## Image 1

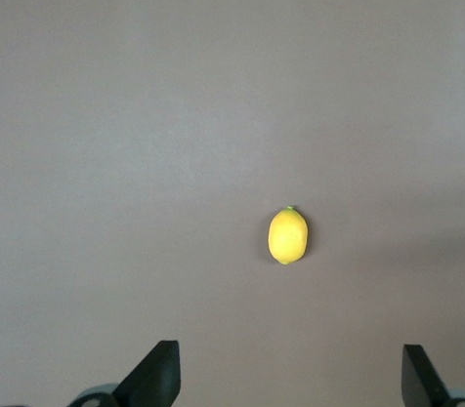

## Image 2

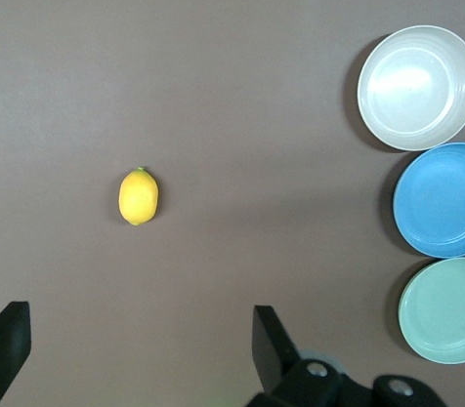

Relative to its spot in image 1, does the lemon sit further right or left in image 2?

left

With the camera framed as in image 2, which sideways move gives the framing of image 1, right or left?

left

